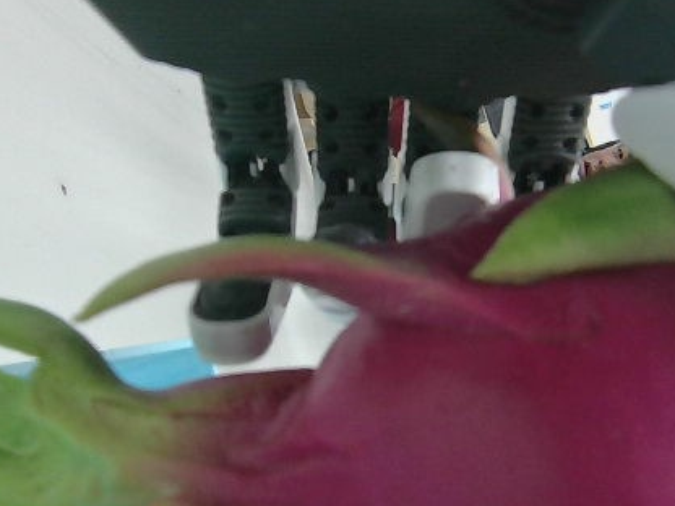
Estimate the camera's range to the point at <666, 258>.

The point at <666, 258> lies at roughly 8.8 cm from the camera.

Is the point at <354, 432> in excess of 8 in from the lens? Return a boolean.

False

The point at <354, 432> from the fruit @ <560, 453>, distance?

A straight line from the point at <354, 432> to the fruit @ <560, 453> would be 2.7 cm long.

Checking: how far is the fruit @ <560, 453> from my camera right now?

The distance between the lens and the fruit @ <560, 453> is 8.6 cm.

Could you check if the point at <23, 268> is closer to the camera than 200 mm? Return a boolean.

False

